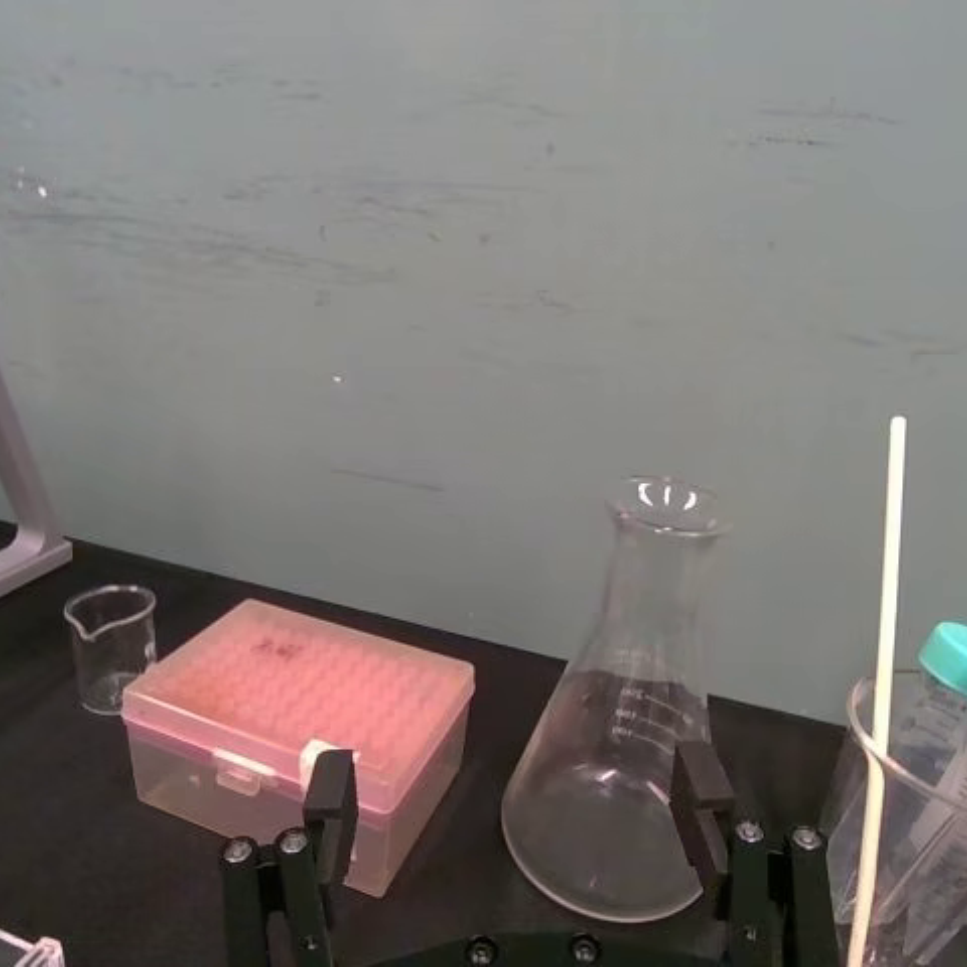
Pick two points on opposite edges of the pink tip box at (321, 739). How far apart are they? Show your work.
Physical size ~ 12.6 cm
Opposite edges: (149, 669), (444, 789)
Size in the image = sqrt((444 - 149)**2 + (789 - 669)**2) = 318 px
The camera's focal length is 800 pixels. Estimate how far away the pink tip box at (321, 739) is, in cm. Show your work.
Depth = focal length * physical size / size in the image = 800 * 12.6 / 318 = 31.7 cm
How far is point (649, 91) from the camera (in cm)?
55.9
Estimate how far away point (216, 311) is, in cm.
73.5
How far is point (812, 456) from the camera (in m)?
0.609
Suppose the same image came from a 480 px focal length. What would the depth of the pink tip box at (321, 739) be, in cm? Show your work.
Depth = focal length * physical size / size in the image = 480 * 12.6 / 318 = 19.0 cm
